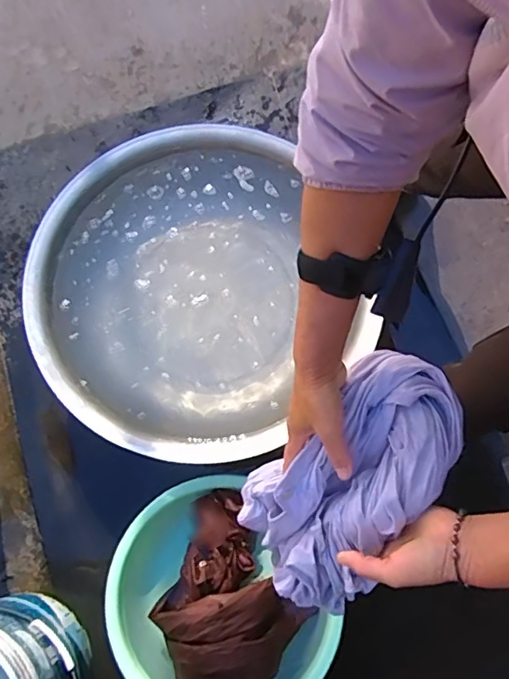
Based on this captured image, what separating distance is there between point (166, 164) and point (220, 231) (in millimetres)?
176

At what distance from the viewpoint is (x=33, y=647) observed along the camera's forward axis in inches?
30.82

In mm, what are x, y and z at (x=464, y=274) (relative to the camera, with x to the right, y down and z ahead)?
(475, -148, 1170)

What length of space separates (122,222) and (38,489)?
565 millimetres

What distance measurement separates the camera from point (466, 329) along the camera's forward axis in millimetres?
1135

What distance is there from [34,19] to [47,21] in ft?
0.136

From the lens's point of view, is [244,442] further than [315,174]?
Yes

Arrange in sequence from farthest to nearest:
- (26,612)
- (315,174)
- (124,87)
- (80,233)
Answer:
(124,87)
(80,233)
(26,612)
(315,174)

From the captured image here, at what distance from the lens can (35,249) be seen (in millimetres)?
990

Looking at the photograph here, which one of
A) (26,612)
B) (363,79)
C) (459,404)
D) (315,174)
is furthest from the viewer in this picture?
(26,612)

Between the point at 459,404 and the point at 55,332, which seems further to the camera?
the point at 55,332

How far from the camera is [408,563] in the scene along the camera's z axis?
45.1 centimetres

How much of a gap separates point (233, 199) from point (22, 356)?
1.833 ft

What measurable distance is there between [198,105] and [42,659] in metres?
1.187

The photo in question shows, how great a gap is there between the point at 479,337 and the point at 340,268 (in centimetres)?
81.2

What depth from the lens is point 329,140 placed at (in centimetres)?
36.0

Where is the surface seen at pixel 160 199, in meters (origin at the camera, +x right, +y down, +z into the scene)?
(-0.192, -0.287, 1.057)

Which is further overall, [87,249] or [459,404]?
[87,249]

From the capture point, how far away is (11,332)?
1.110 m

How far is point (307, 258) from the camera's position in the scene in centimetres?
43.7

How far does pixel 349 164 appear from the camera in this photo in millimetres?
366

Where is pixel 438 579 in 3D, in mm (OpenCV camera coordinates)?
(155, 203, 437)

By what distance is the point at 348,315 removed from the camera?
0.458 metres
